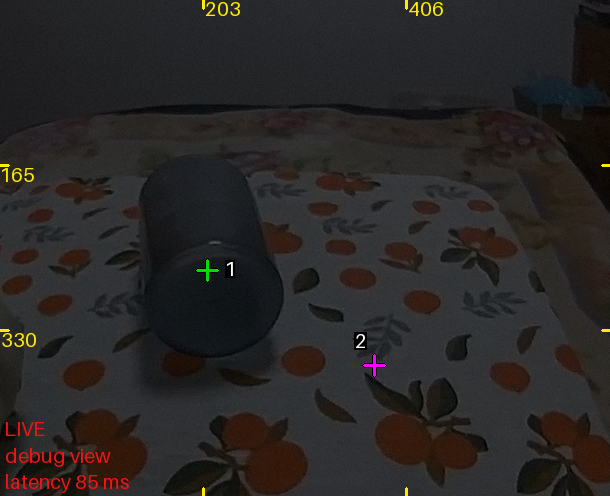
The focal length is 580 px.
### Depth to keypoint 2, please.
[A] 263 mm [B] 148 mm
A

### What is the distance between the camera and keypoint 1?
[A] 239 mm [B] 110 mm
A

